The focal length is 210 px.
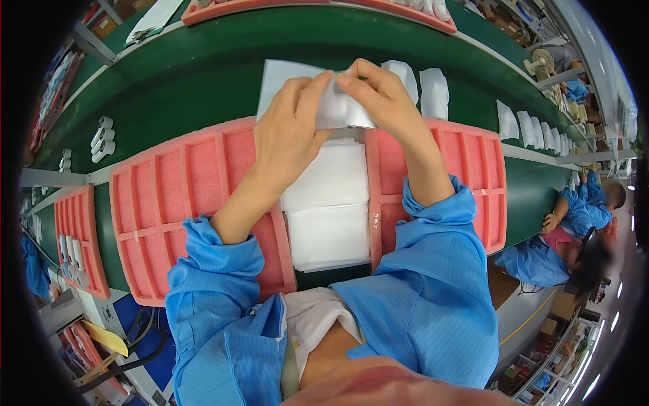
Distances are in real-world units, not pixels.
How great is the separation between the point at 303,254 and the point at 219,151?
0.238 m

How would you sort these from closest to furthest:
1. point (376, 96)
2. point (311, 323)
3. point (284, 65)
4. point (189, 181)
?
point (376, 96), point (311, 323), point (284, 65), point (189, 181)

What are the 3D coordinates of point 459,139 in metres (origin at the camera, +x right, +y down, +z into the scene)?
(0.299, -0.155, 0.419)

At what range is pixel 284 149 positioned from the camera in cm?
21.1

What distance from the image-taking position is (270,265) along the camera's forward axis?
351mm

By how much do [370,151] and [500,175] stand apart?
1.366 feet

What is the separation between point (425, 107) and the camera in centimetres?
41.5

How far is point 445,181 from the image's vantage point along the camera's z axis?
276mm

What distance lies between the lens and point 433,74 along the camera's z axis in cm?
39.1

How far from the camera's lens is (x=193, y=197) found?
31.7 cm

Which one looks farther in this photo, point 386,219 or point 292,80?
point 386,219

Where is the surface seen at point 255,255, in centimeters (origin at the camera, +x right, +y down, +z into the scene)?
(-12.5, 8.2, 30.3)

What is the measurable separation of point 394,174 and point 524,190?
0.623m

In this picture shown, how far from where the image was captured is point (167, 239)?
0.300m

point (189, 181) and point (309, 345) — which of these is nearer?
point (309, 345)

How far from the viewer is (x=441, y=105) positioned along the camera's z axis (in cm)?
40.8

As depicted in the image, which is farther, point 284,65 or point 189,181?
point 189,181

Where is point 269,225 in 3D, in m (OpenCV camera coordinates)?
(-0.114, 0.039, 0.347)

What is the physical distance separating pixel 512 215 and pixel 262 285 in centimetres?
80.0

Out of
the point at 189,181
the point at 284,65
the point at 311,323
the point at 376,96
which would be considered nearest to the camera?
the point at 376,96

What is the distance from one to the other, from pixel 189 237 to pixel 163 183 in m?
0.166

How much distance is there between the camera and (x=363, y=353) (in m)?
0.162

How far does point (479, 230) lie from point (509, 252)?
0.608 metres
